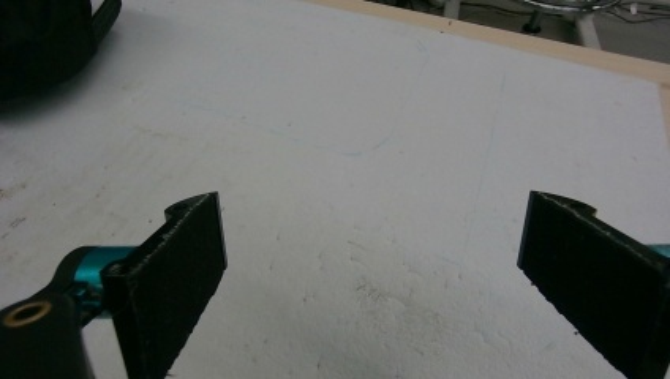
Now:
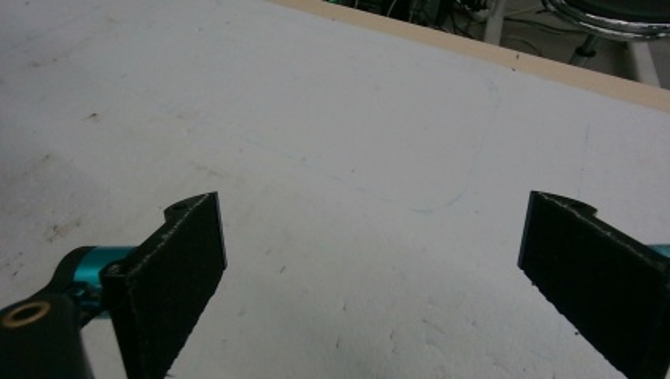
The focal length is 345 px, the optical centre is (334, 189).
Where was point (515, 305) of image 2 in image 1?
[430, 224]
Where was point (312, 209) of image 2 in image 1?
[250, 159]
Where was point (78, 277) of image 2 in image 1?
on the gripper
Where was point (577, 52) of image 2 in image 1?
[524, 29]
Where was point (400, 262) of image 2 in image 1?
[330, 197]
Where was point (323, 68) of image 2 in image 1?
[264, 39]
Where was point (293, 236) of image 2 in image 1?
[232, 182]
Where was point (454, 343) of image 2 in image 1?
[374, 258]
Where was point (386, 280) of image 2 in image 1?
[316, 212]
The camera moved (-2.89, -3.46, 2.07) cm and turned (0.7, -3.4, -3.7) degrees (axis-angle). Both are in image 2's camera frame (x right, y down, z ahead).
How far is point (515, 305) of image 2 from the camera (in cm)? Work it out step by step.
Match in image 1: (430, 224)
Lens distortion: small
Corrected for the turn = (430, 224) rotated by (-0.7, 3.4, 3.7) degrees = (450, 236)
Shift in y = 236 - 305 = -69 px
Pixels from centre = 236 - 189 = 47 px
Depth = (focal length × move down - pixels from centre × move ahead) / shift = (345 × (-3.46) - 47 × 2.07) / (-69) = (-1193.7 - 97.29) / (-69) = -1290.99 / (-69) = 18.7 cm
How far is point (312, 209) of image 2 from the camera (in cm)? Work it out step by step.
Match in image 1: (250, 159)
Lens distortion: small
Corrected for the turn = (250, 159) rotated by (-0.7, 3.4, 3.7) degrees = (273, 159)
Shift in y = 159 - 209 = -50 px
Pixels from centre = 159 - 189 = -30 px
Depth = (focal length × move down - pixels from centre × move ahead) / shift = (345 × (-3.46) - (-30) × 2.07) / (-50) = (-1193.7 - (-62.1)) / (-50) = -1131.6 / (-50) = 22.6 cm
